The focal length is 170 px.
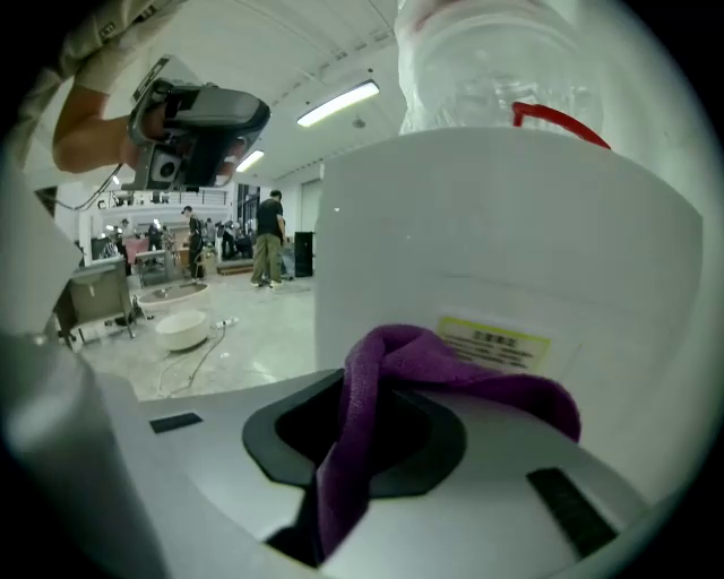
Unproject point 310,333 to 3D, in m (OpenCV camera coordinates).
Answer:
(-0.462, 0.406, 1.443)

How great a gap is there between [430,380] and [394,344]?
0.098ft

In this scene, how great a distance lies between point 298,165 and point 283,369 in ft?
15.412

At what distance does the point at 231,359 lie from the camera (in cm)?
96.2

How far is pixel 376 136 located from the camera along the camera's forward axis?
2572 mm

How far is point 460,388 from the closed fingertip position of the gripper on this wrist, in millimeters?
67

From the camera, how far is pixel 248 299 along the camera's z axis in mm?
2125

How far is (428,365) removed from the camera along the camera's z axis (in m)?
0.086

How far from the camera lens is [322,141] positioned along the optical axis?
8.965ft

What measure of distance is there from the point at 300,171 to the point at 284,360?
15.838ft

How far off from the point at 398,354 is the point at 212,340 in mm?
1672

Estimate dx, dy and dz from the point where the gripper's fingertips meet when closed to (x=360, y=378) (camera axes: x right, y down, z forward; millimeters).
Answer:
(6, -5, -23)

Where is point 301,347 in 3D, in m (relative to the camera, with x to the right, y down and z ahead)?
(-0.468, 0.463, 1.220)

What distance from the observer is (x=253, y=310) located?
1795mm

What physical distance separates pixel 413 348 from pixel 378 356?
0.070 ft

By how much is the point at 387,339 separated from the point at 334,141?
398.2 centimetres

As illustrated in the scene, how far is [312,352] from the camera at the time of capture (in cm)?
118.1

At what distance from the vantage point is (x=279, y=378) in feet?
2.925

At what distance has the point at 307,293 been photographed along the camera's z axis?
101.69 inches

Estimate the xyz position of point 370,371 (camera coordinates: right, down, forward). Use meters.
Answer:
(0.004, 0.045, 0.085)
